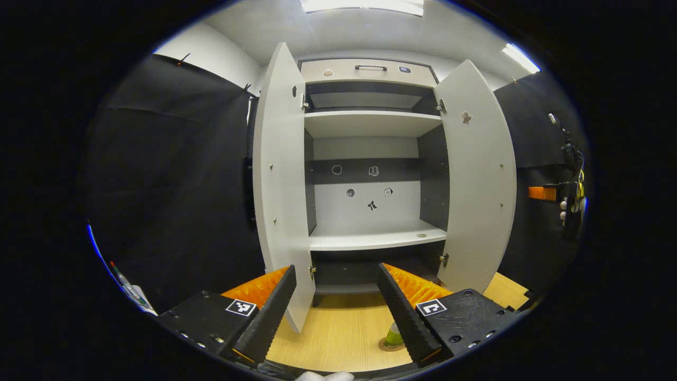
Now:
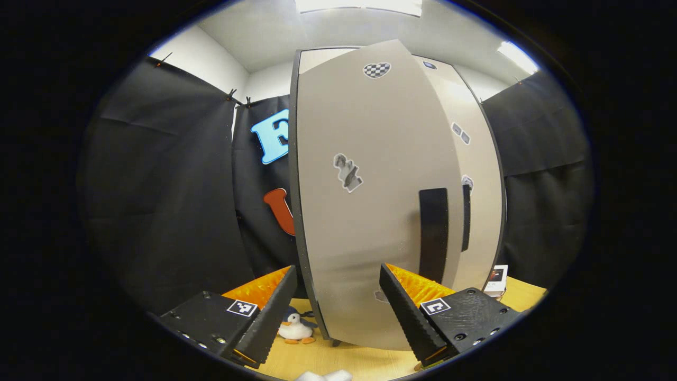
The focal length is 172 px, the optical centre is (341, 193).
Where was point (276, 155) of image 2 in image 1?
hidden
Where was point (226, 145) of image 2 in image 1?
[242, 132]
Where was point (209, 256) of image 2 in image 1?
[221, 223]
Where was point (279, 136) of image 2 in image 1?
hidden
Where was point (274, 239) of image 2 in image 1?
hidden
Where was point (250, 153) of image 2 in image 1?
hidden
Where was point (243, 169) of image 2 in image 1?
hidden
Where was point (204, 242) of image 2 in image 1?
[219, 211]
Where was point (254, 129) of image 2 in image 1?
hidden
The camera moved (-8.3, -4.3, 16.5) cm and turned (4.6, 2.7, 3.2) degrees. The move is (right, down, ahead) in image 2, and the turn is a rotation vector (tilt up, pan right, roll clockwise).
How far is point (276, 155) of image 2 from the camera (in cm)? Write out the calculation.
Match in image 1: hidden, so can't triangulate
Depth by eye: about 88.9 cm
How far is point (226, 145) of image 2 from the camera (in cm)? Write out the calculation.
Match in image 1: (242, 132)
Lens distortion: too large to triangulate
Depth by eye: about 73.9 cm
